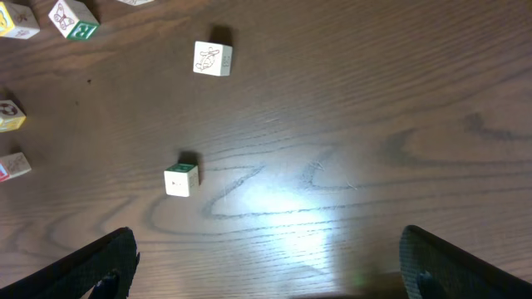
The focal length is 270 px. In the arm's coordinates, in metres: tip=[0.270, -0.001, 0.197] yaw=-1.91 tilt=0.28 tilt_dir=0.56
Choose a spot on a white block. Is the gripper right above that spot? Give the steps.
White block: pixel (181, 177)
Going straight down, the gripper lands at: (307, 132)
Error right in the image ≈ -0.140 m
Error up in the image ≈ -0.054 m
Image right, in the arm's axes = (cos(yaw), sin(yaw)) = (cos(-1.91), sin(-1.91)) = (-0.333, -0.943)
Image up, in the arm's axes = (-sin(yaw), cos(yaw)) = (0.943, -0.333)
Move = error right × image right + error up × image up = -0.140 × (-0.333, -0.943) + (-0.054) × (0.943, -0.333) = (-0.004, 0.150) m
Target = tip + move = (0.270, -0.001) + (-0.004, 0.150) = (0.266, 0.149) m
Length of the move = √((-0.004)² + 0.150²) = 0.150 m
Lined up (within 0.02 m)? 0.150 ≥ 0.02, so no
